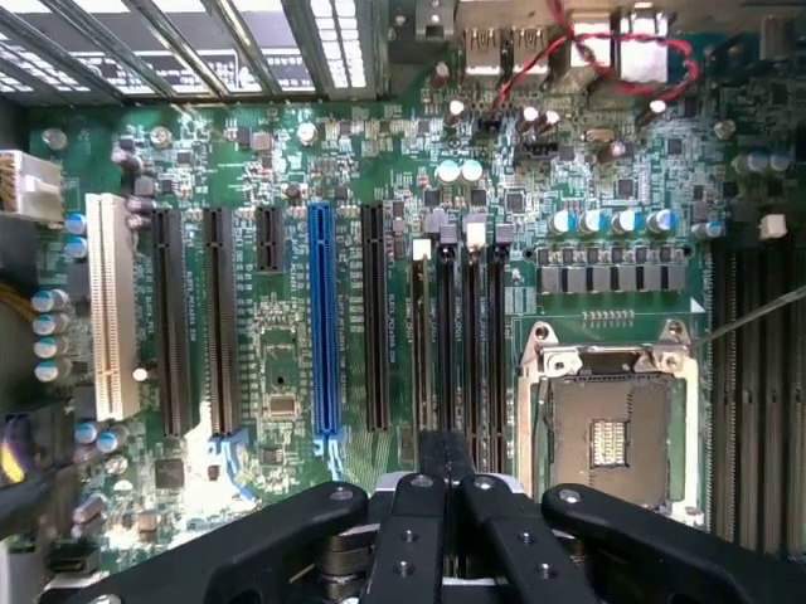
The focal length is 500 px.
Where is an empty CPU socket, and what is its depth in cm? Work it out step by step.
Location: (611, 434)
Endpoints: (552, 438), (666, 441)
Size in pixels = sqrt((666 - 552)^2 + (441 - 438)^2) = 114 px
Actual size: about 4.9 cm
Depth = focal length * actual size / size in pixels = 500 * 4.9 / 114 = 21.5 cm
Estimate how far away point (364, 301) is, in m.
0.201
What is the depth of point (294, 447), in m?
0.205
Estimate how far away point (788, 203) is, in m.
0.204
